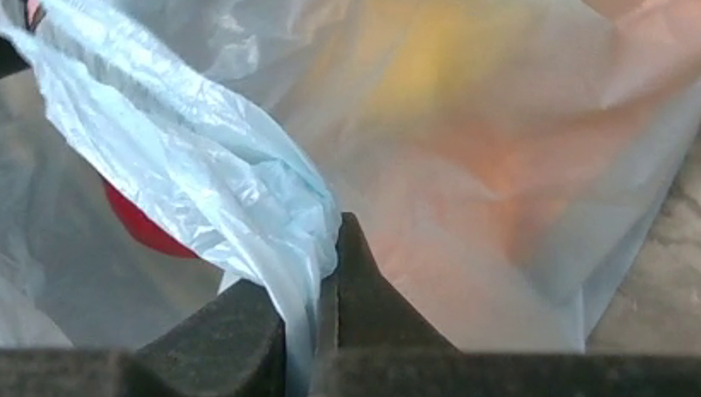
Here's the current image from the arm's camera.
**Identify whichever of pixel x=539, y=158 and pixel x=111, y=50 lies farther from the camera. Reply in plain English.**
Pixel x=539, y=158, it's more distant.

**Along the viewing direction, how far away is pixel x=414, y=284 in metres? Reply in plain English.**
It's about 0.238 metres away.

**ok so pixel x=330, y=274 and pixel x=589, y=31, which one is further away from the camera in this shot
Reply in plain English.**
Pixel x=589, y=31 is more distant.

**What depth would a depth sensor at the camera report for pixel x=365, y=293 in metres? Reply in plain English.**
It's 0.099 metres away.

